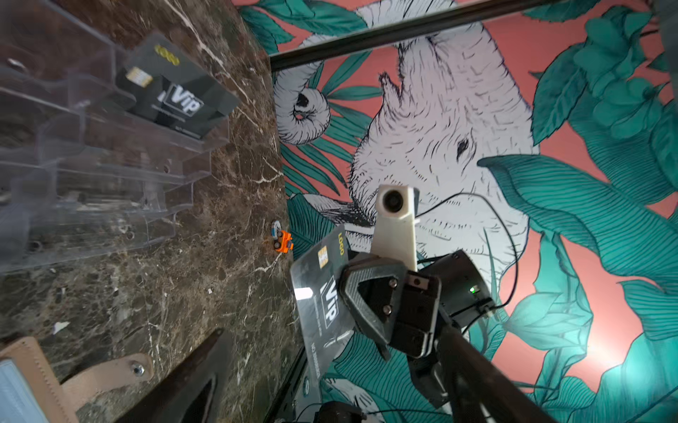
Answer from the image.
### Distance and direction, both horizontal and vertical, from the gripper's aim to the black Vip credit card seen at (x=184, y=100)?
left by 10.9 centimeters / up by 7.3 centimeters

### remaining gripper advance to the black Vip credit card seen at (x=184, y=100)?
roughly 12.6 centimeters

